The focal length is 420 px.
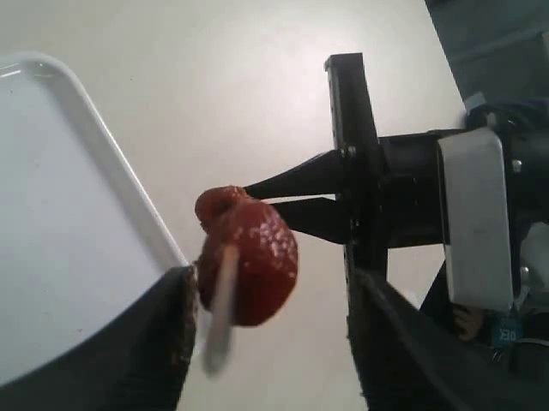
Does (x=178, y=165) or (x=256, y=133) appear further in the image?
(x=256, y=133)

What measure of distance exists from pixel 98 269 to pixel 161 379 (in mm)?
246

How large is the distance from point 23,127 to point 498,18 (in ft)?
6.88

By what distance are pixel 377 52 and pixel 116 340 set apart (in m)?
0.60

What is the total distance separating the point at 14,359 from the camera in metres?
0.27

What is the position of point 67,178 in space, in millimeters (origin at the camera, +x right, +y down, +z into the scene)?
(-147, -6, 305)

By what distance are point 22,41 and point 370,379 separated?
31.6 cm

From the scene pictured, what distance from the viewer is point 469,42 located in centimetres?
194.9

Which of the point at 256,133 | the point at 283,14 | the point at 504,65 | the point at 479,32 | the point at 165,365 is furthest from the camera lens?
the point at 479,32

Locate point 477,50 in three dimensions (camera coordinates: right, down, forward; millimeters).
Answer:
(909, -604, 1899)

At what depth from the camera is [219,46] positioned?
0.41m

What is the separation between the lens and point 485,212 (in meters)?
0.17

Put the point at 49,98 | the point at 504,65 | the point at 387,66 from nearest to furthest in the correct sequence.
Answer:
1. the point at 49,98
2. the point at 387,66
3. the point at 504,65

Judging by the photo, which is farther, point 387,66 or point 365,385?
point 387,66

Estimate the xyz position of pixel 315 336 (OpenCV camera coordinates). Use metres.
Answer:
(0.045, 0.161, 0.451)

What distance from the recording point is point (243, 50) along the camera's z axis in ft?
1.43

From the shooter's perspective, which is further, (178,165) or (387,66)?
(387,66)

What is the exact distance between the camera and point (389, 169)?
0.19 m

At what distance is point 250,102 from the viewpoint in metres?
0.43

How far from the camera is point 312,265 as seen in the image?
0.46m

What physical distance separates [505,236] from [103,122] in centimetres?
27.6

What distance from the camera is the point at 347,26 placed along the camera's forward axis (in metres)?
0.57

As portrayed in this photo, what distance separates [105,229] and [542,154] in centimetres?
28.0
